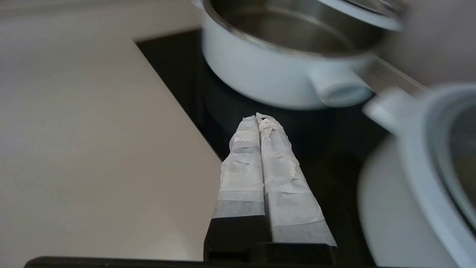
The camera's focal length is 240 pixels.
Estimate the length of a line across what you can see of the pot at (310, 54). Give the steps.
Physical size ≈ 28.4 cm
Edge pixels: (203, 54), (375, 54)
Size in pixels = 375 − 203 = 172 px
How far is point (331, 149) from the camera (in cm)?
35.2
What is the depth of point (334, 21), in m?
0.525
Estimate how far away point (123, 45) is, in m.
0.472
